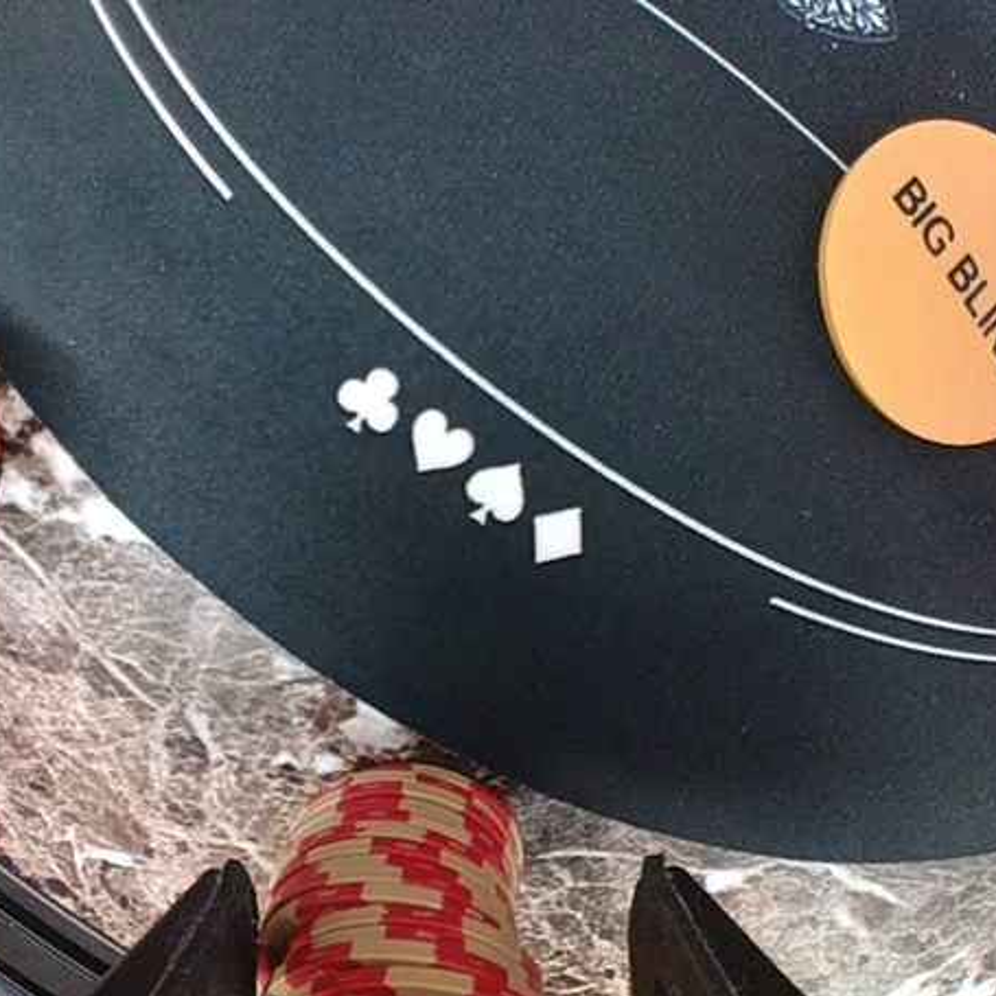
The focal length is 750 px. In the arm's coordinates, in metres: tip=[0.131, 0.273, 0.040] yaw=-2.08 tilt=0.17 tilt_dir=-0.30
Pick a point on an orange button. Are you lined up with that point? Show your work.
Orange button: at (951, 263)
Going straight down, the gripper lands at: (444, 907)
Offset right in the picture ≈ 0.073 m
Offset up in the picture ≈ 0.087 m
Picture right, in the arm's axes = (cos(yaw), sin(yaw)) = (cos(-2.08), sin(-2.08)) = (-0.487, -0.873)
Picture up, in the arm's axes = (-sin(yaw), cos(yaw)) = (0.873, -0.487)
Move = offset right × picture right + offset up × picture up = 0.073 × (-0.487, -0.873) + 0.087 × (0.873, -0.487) = (0.040, -0.106) m
Target = tip + move = (0.131, 0.273) + (0.040, -0.106) = (0.171, 0.167) m
Length of the move = √(0.040² + (-0.106)²) = 0.113 m
Lined up (within 0.02 m)? 0.113 ≥ 0.02, so no
